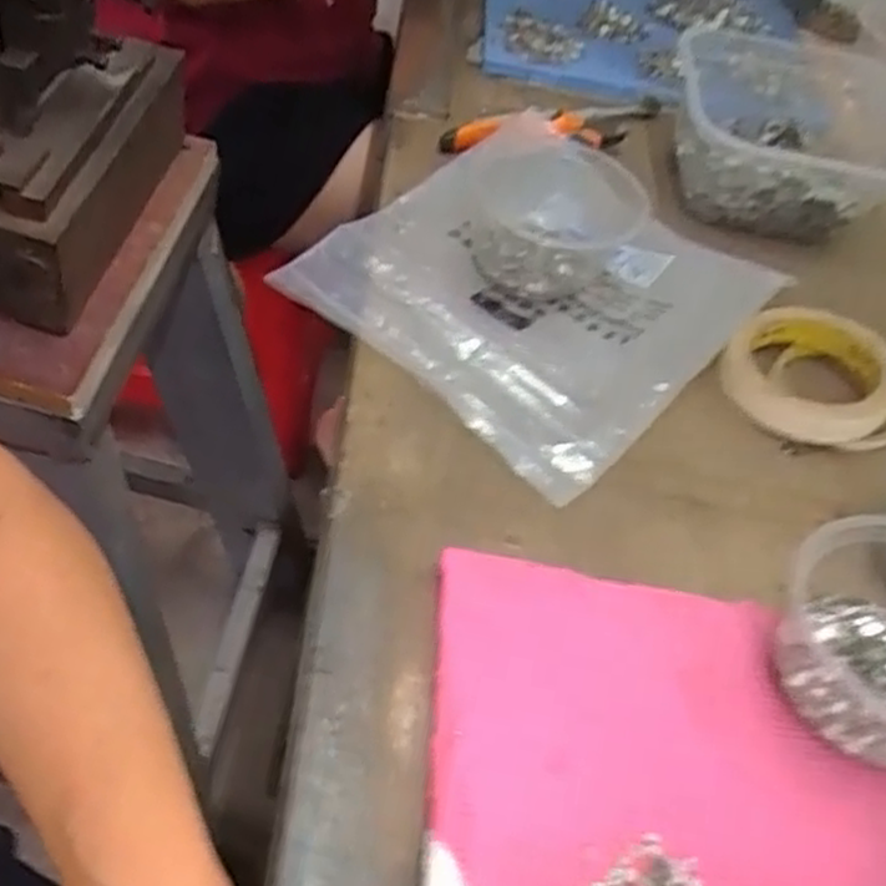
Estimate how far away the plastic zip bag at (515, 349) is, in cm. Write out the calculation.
Opposite edges: (338, 228), (627, 451)
True span: about 23.9 cm
Span in pixels = sqrt((627 - 338)^2 + (451 - 228)^2) = 365 px
Focal length: about 920 px
Distance from the camera = focal length * true span / span in pixels = 920 * 23.9 / 365 = 60.2 cm
